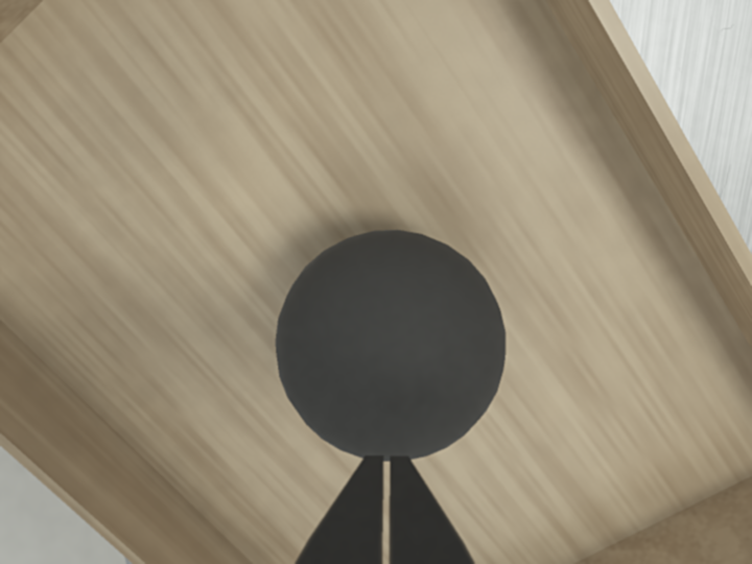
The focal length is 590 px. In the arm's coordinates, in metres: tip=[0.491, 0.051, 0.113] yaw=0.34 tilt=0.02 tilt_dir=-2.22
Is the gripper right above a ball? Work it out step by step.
Ball: pixel (391, 345)
Spot straight below the gripper: (390, 360)
Offset right in the picture ~ 0.000 m
Offset up in the picture ~ 0.003 m
Picture right, in the arm's axes = (cos(yaw), sin(yaw)) = (cos(0.34), sin(0.34)) = (0.943, 0.333)
Picture up, in the arm's axes = (-sin(yaw), cos(yaw)) = (-0.333, 0.943)
Move = offset right * picture right + offset up * picture up = 0.000 * (0.943, 0.333) + 0.003 * (-0.333, 0.943) = (-0.001, 0.003) m
New position = tip + move = (0.491, 0.051) + (-0.001, 0.003) = (0.490, 0.054) m
Distance to move = sqrt((-0.001)**2 + 0.003**2) = 0.003 m
Lined up (within 0.02 m)? 0.003 < 0.02, so yes
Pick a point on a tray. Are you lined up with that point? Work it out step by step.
Tray: pixel (311, 149)
Spot straight below the gripper: (390, 360)
Offset right in the picture ~ -0.026 m
Offset up in the picture ~ 0.039 m
Picture right, in the arm's axes = (cos(yaw), sin(yaw)) = (cos(0.34), sin(0.34)) = (0.943, 0.333)
Picture up, in the arm's axes = (-sin(yaw), cos(yaw)) = (-0.333, 0.943)
Move = offset right * picture right + offset up * picture up = -0.026 * (0.943, 0.333) + 0.039 * (-0.333, 0.943) = (-0.038, 0.028) m
New position = tip + move = (0.491, 0.051) + (-0.038, 0.028) = (0.453, 0.079) m
Distance to move = sqrt((-0.038)**2 + 0.028**2) = 0.047 m
Lined up (within 0.02 m)? 0.047 >= 0.02, so no
